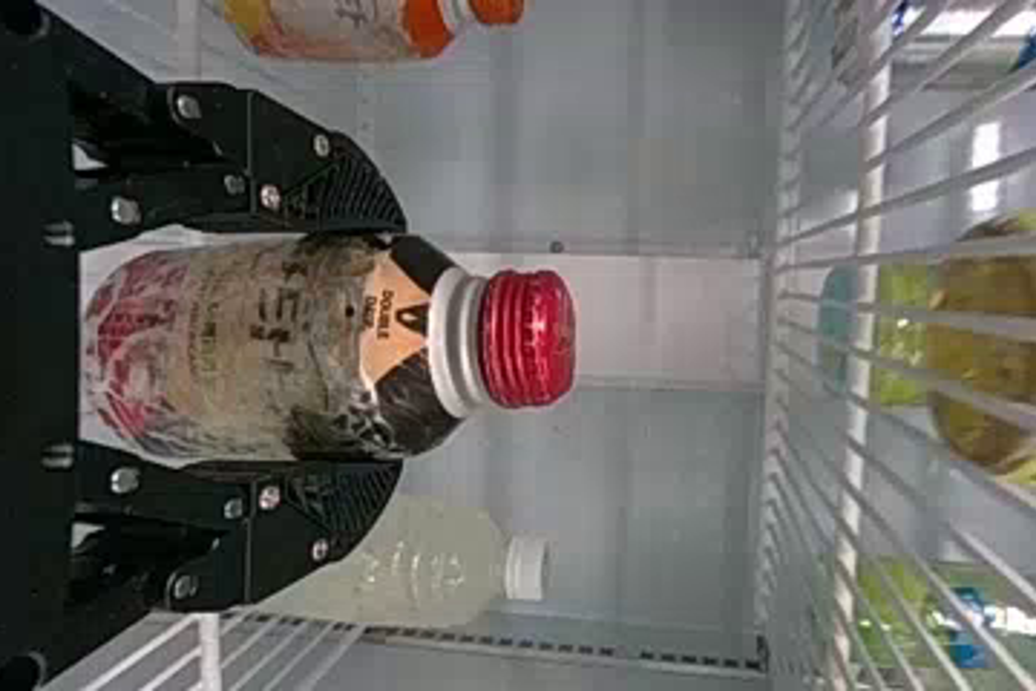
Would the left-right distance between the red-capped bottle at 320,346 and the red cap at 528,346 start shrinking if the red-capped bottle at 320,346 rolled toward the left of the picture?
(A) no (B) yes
(A) no
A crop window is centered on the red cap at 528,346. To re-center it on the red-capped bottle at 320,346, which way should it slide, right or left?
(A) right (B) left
(B) left
